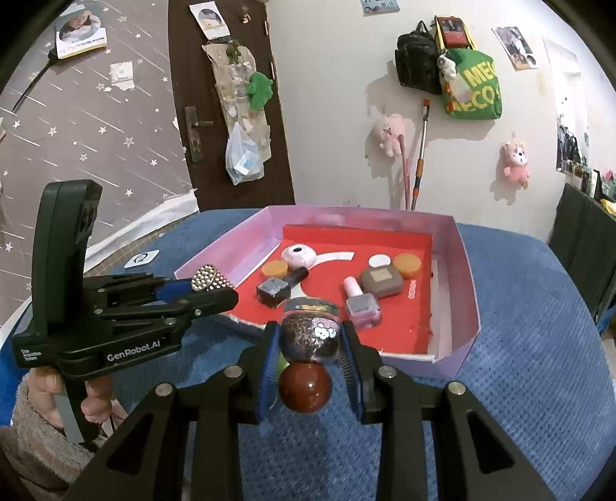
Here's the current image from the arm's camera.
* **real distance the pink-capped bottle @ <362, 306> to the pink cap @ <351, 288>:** 4.2 cm
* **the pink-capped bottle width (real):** 3.2 cm
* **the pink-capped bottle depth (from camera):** 23.7 cm
